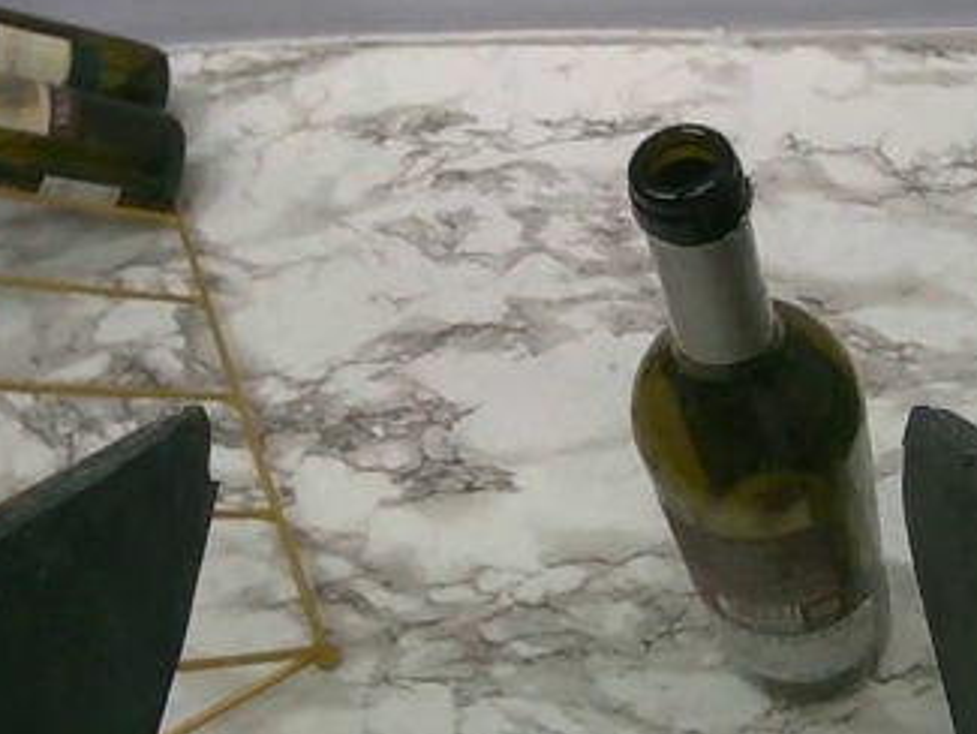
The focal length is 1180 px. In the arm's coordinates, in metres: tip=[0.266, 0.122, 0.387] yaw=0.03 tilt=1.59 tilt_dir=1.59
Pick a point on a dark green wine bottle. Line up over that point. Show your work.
Dark green wine bottle: pixel (747, 404)
Spot straight below the gripper: below the image
Offset right in the image ≈ 0.009 m
Offset up in the image ≈ 0.116 m
Image right, in the arm's axes = (cos(yaw), sin(yaw)) = (cos(0.03), sin(0.03)) = (1.000, 0.030)
Image up, in the arm's axes = (-sin(yaw), cos(yaw)) = (-0.030, 1.000)
Move = offset right × image right + offset up × image up = 0.009 × (1.000, 0.030) + 0.116 × (-0.030, 1.000) = (0.006, 0.116) m
Target = tip + move = (0.266, 0.122) + (0.006, 0.116) = (0.272, 0.238) m
Length of the move = √(0.006² + 0.116²) = 0.116 m
Already lined up (within 0.02 m)? 0.116 ≥ 0.02, so no
